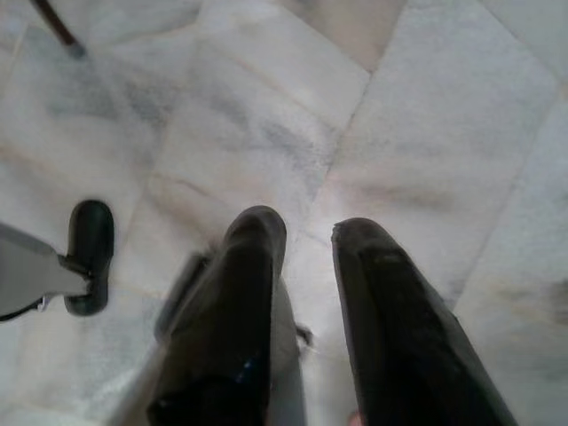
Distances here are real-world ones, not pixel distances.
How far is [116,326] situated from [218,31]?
0.536 metres

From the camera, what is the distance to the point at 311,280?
0.642 m

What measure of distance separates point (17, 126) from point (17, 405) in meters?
0.479

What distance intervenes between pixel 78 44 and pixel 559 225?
92.0cm

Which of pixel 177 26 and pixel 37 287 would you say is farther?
pixel 177 26

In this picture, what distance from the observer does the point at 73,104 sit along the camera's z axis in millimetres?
594

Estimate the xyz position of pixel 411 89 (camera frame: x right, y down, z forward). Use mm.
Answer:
(231, -215, 634)

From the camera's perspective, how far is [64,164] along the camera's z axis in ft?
1.973

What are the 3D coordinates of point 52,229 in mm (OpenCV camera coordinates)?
(-389, 33, 608)

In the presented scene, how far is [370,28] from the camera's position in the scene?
62.1 centimetres

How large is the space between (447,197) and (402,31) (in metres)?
0.306

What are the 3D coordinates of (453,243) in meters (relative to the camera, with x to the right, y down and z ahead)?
(0.318, 0.062, 0.659)

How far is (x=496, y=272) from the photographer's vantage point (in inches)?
26.30

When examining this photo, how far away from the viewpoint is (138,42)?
59.4 centimetres

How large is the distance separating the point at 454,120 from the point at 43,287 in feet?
2.282

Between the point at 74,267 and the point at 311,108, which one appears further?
the point at 311,108

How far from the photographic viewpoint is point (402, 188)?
0.644 m

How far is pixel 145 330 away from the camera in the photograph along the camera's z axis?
62.8cm

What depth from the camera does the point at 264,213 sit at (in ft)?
0.306

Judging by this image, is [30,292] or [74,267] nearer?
[30,292]

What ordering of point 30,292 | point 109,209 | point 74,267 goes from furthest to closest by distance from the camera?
point 109,209 → point 74,267 → point 30,292

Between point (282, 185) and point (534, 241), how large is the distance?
49.1 centimetres

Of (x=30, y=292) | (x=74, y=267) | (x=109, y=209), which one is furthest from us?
(x=109, y=209)
